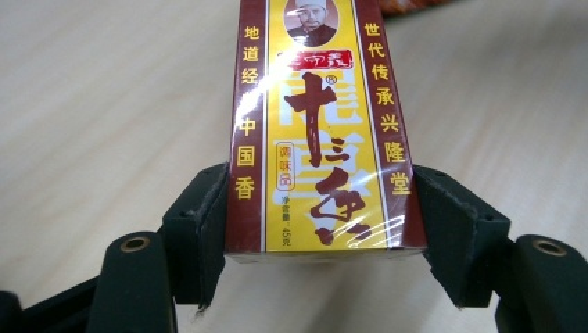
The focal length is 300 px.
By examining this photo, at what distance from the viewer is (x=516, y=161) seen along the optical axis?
15.0cm

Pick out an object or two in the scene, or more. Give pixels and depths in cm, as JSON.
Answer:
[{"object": "box", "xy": [319, 125], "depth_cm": 8.5}]

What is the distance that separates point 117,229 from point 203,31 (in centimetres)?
16.1

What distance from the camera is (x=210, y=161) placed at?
17.5 cm

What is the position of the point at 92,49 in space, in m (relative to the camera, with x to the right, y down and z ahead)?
(-0.165, -0.096, 0.245)

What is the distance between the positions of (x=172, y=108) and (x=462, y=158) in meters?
0.177

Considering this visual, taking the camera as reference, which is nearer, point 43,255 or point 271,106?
point 271,106

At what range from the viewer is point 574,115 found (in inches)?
6.20

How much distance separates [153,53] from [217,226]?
21.0cm

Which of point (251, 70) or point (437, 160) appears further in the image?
point (437, 160)

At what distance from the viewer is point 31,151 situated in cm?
19.9

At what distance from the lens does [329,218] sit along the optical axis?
7.5cm

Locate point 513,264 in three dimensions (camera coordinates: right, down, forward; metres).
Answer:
(0.047, 0.021, 0.063)

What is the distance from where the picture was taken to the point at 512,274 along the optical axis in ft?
0.210

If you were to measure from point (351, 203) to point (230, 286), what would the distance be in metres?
0.090

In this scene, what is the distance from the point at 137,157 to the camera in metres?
0.184

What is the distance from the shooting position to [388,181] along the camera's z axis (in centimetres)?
7.9

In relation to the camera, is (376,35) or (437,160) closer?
(376,35)
